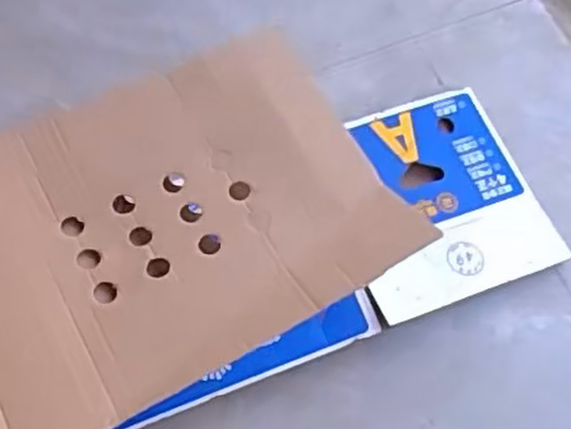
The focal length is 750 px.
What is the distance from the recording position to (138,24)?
147.3cm

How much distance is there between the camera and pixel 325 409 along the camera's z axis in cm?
115.4

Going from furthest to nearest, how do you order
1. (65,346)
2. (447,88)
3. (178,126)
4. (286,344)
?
(447,88) > (286,344) > (178,126) > (65,346)

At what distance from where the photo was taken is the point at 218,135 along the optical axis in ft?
2.434

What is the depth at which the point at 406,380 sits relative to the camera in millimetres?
1194

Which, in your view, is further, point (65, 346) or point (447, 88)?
point (447, 88)

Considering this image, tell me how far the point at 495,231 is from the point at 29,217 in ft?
2.623

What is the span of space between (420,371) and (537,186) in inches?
15.14

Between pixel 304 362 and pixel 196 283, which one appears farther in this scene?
pixel 304 362

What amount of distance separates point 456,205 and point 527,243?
0.408 ft

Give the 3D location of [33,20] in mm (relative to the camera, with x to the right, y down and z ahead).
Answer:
(-504, -388, 1464)

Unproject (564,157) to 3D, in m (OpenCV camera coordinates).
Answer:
(0.478, -0.097, 1.349)

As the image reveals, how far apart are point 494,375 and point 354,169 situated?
0.614m

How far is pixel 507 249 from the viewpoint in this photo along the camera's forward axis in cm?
122.5

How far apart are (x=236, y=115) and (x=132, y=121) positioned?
0.105 meters

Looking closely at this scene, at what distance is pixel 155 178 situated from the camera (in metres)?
0.718

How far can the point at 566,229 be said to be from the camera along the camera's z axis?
1.290 meters

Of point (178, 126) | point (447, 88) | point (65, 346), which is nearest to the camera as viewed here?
point (65, 346)

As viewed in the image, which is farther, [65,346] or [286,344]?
[286,344]

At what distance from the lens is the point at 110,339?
0.635 meters

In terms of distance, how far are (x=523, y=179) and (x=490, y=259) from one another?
0.609ft

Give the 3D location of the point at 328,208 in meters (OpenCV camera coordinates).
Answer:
(0.039, -0.006, 0.708)

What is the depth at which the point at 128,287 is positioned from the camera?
2.176ft
